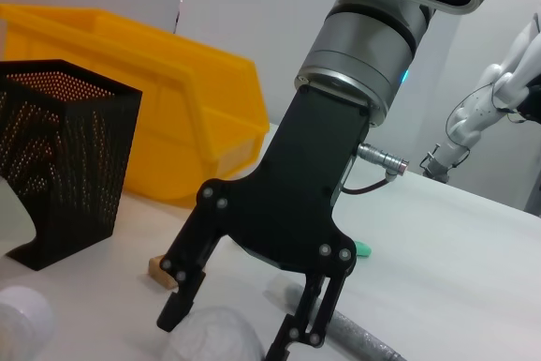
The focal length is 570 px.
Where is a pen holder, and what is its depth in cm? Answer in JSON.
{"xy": [67, 119], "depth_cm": 32.5}
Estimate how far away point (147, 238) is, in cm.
42.3
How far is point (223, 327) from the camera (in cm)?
27.4
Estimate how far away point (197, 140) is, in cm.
45.1
